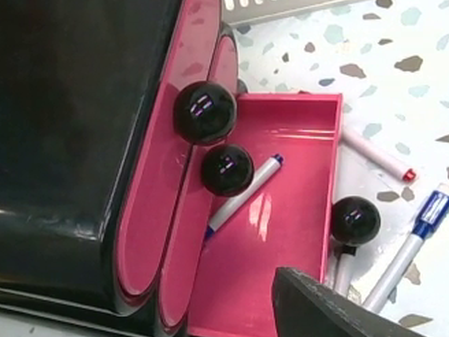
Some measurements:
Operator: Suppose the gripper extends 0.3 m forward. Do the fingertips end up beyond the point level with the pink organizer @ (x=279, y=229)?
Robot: Yes.
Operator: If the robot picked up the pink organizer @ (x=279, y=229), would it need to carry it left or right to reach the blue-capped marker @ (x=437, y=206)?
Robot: right
